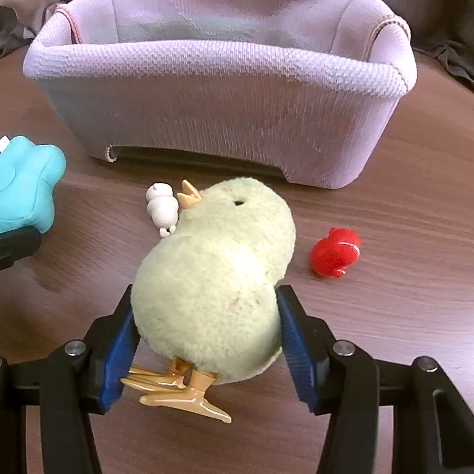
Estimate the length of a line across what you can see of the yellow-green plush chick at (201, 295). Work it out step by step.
Actual span: about 4.9 cm
Edges: (131, 287), (278, 305)
Span in pixels = sqrt((278 - 131)^2 + (305 - 287)^2) = 148 px
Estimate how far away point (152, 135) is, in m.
0.17
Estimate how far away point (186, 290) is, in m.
0.08
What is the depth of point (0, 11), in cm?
38.9
